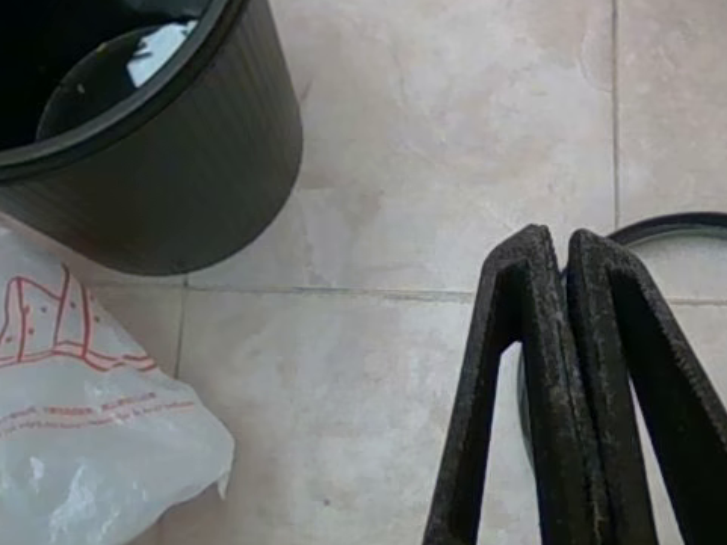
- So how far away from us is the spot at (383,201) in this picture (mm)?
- 708 mm
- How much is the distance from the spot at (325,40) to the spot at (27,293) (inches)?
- 11.2 in
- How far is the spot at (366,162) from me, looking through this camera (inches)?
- 28.2 in
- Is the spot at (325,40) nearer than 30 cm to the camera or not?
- no
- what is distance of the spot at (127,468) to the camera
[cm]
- 56.9 cm
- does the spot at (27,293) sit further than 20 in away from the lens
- yes
